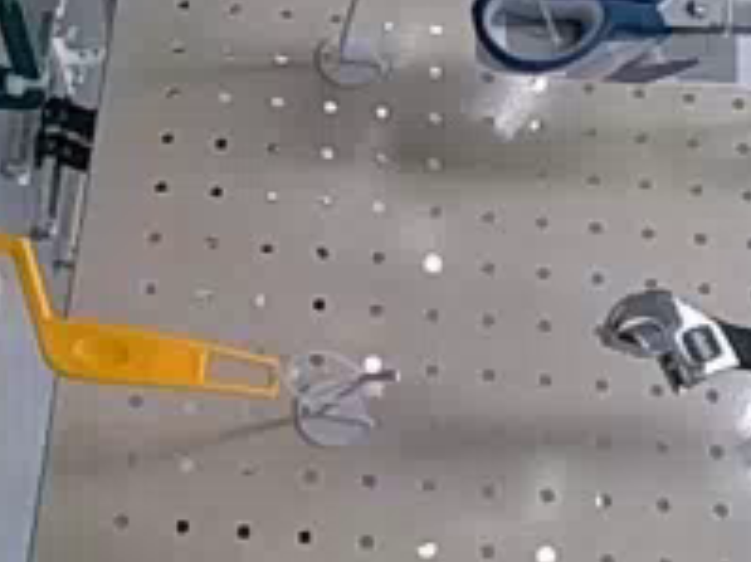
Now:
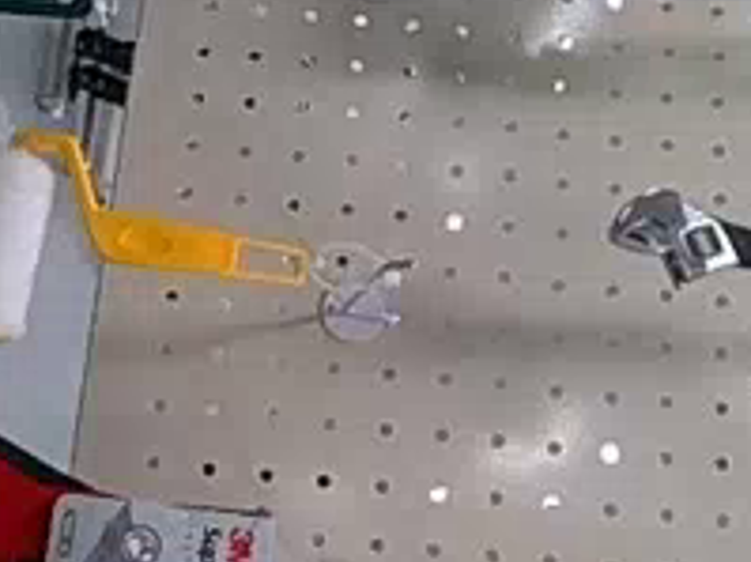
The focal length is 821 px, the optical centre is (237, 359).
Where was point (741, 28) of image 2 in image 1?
[714, 114]
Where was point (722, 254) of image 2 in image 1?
[721, 356]
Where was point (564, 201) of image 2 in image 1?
[545, 293]
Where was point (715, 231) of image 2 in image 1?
[712, 333]
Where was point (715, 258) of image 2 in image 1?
[714, 361]
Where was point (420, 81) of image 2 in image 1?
[393, 168]
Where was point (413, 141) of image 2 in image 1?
[387, 231]
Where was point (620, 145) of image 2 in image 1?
[600, 233]
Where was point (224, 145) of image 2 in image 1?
[189, 237]
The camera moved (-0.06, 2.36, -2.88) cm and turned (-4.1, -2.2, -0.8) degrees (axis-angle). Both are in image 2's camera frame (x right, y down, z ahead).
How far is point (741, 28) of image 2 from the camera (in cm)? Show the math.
In image 1: (714, 114)
Lens distortion: small
With the camera's turn undone = (714, 114) rotated by (4.1, 2.2, 0.8) degrees = (774, 49)
Shift in x = 774 - 741 = 33 px
Pixels from centre = 774 - 237 = 537 px
Depth = (focal length * move right - pixels from centre * move ahead) / shift = (821 * (-0.06) - 537 * (-2.88)) / 33 = (-49.26 - (-1546.56)) / 33 = 1497.3 / 33 = 45.4 cm
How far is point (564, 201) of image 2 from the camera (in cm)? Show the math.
In image 1: (545, 293)
Lens distortion: small
With the camera's turn undone = (545, 293) rotated by (4.1, 2.2, 0.8) degrees = (586, 237)
Shift in y = 237 - 201 = 36 px
Pixels from centre = 237 - 359 = -122 px
Depth = (focal length * move down - pixels from centre * move ahead) / shift = (821 * 2.36 - (-122) * (-2.88)) / 36 = (1937.56 - 351.36) / 36 = 1586.2 / 36 = 44.1 cm
